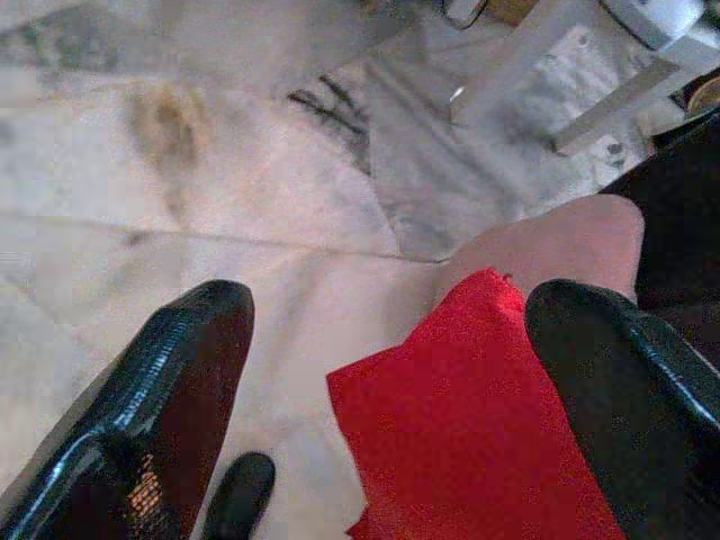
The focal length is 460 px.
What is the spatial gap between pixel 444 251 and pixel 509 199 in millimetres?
201

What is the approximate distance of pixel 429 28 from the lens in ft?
3.186

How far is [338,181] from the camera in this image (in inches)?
31.72

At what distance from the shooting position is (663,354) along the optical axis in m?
0.066

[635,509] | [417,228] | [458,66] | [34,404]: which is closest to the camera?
[635,509]

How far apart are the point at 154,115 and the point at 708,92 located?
1219mm

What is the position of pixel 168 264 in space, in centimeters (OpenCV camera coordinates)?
(-28.5, -0.8, 66.3)

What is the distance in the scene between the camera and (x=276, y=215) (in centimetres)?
74.8

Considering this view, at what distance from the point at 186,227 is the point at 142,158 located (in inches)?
5.03

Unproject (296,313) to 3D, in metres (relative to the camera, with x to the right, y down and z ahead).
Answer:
(-0.105, 0.068, 0.717)

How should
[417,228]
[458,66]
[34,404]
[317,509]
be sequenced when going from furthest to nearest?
[458,66], [417,228], [317,509], [34,404]

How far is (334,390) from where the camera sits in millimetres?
230

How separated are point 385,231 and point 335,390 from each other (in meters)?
0.605

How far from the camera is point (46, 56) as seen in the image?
26.53 inches

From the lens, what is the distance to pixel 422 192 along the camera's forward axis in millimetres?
863

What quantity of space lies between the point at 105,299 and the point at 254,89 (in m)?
0.431

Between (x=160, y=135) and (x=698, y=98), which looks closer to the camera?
(x=160, y=135)

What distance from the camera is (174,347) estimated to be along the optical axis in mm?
66

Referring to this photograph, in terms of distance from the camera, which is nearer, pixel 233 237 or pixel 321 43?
pixel 233 237

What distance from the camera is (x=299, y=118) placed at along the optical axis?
0.810 metres

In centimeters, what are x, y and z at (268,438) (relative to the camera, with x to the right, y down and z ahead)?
(-13.6, 24.1, 64.9)

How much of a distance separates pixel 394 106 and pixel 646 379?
88.9 centimetres
